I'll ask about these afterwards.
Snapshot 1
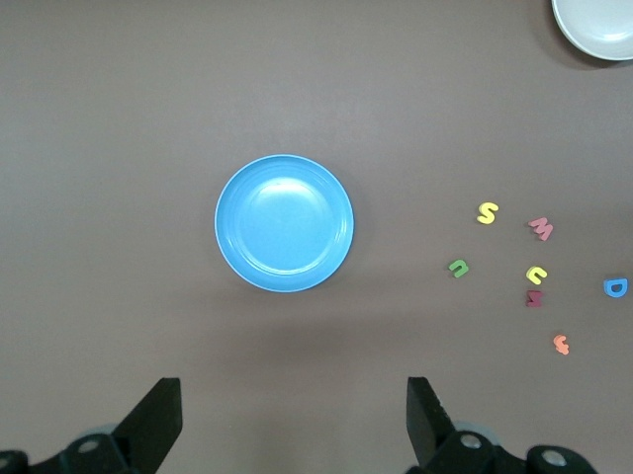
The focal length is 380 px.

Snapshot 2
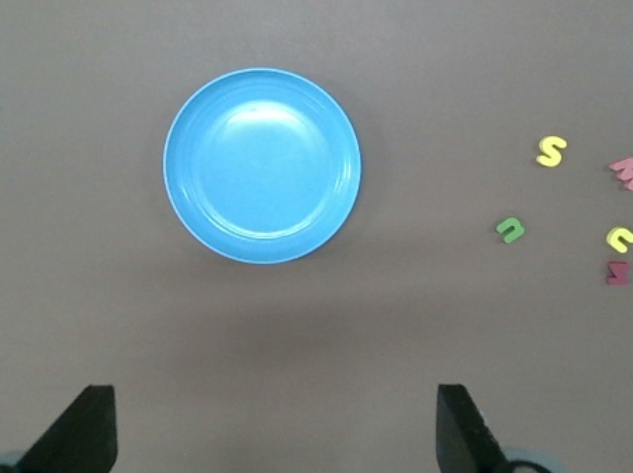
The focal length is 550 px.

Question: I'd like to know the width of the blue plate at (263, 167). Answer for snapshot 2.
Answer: ~198 millimetres

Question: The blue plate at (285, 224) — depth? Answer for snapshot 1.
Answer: ~563 millimetres

